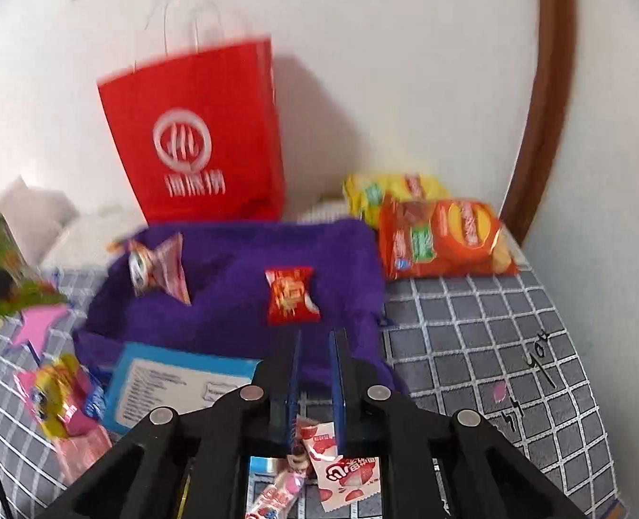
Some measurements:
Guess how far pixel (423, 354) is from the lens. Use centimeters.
about 27.7 cm
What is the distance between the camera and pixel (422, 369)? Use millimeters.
about 264 mm
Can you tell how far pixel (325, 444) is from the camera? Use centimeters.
about 20.4 cm
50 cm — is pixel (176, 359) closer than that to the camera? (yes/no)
yes
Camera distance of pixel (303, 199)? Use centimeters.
about 49.6 cm
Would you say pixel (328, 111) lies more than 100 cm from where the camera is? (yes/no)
no
